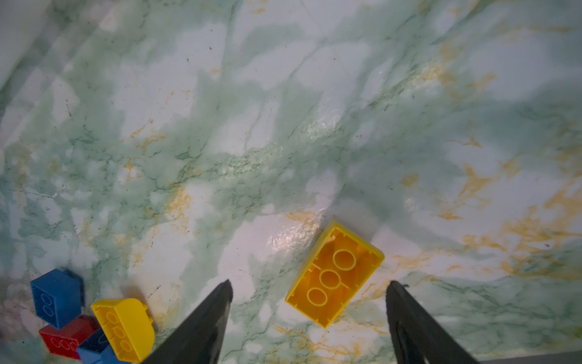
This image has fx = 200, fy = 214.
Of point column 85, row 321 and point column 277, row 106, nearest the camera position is point column 277, row 106.
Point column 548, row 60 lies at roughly 4 inches from the camera.
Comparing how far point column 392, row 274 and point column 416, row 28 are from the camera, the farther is point column 392, row 274.
